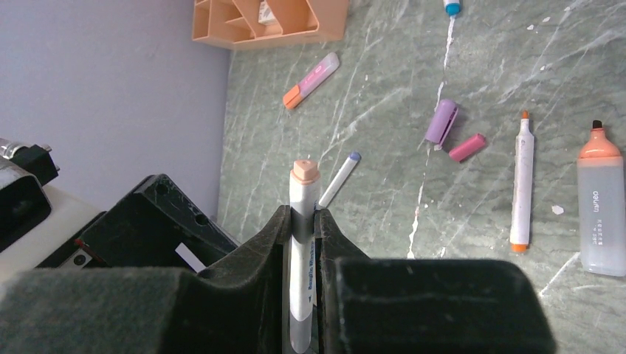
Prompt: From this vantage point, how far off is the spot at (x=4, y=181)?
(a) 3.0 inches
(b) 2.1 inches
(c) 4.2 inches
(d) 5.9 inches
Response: d

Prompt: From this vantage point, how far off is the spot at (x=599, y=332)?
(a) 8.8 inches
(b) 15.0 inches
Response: a

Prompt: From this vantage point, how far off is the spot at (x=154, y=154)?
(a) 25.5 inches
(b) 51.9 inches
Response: a

